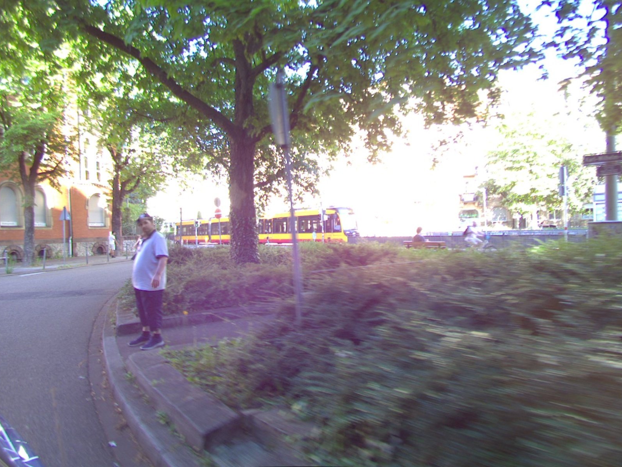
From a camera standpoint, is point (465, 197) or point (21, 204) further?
point (465, 197)

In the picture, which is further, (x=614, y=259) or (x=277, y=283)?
(x=277, y=283)

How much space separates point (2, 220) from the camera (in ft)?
73.1

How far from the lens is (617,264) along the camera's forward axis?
3138mm

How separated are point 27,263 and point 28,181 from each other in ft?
13.5

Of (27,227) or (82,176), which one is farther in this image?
(82,176)

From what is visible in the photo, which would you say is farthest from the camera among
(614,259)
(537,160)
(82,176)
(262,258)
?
(537,160)

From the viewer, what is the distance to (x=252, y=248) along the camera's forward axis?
10071 mm

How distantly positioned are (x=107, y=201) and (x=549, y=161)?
1486 inches

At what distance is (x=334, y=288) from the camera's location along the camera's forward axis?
7.22m

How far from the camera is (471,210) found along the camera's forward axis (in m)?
54.5

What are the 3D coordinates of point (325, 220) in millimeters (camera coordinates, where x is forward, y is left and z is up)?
(32009, -1149, 1014)

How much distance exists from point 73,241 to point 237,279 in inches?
981

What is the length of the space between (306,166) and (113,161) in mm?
15067

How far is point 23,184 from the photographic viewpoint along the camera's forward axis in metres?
19.6

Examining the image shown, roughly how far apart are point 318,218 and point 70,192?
59.9ft

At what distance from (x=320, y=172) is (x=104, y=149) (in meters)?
19.6

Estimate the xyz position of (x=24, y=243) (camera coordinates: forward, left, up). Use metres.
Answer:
(19.95, 14.90, -0.49)

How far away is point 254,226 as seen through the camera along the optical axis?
10185 millimetres

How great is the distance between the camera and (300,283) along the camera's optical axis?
6.95 m

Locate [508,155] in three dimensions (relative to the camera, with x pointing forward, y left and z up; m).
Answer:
(36.93, -18.71, 7.20)

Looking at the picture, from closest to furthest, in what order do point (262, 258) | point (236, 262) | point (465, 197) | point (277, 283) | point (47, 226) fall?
point (277, 283)
point (236, 262)
point (262, 258)
point (47, 226)
point (465, 197)

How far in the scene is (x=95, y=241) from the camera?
2839 centimetres
